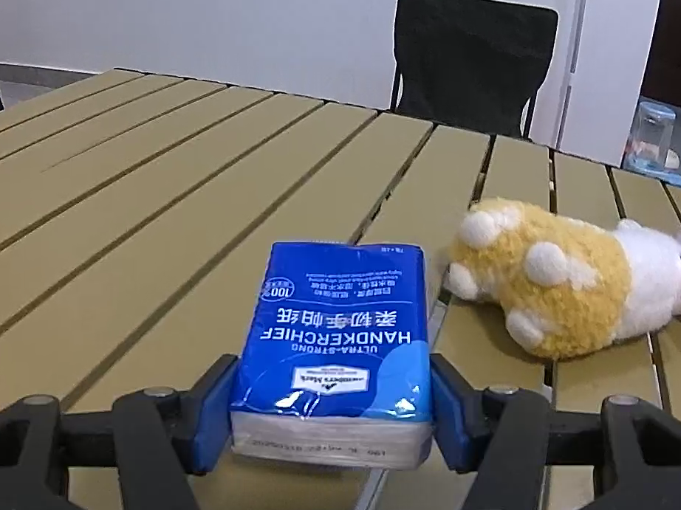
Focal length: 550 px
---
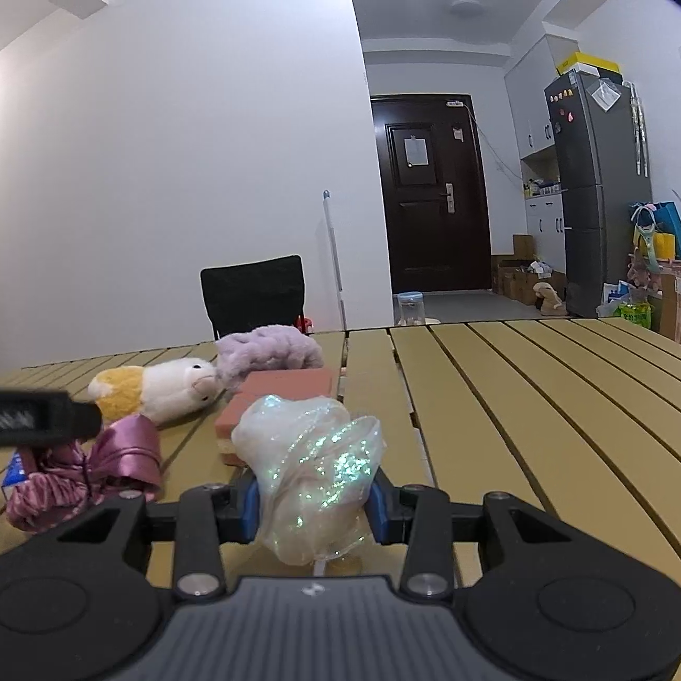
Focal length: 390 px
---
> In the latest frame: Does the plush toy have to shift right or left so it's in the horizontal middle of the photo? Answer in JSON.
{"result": "right"}
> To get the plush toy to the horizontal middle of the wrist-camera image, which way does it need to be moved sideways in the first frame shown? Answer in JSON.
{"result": "left"}
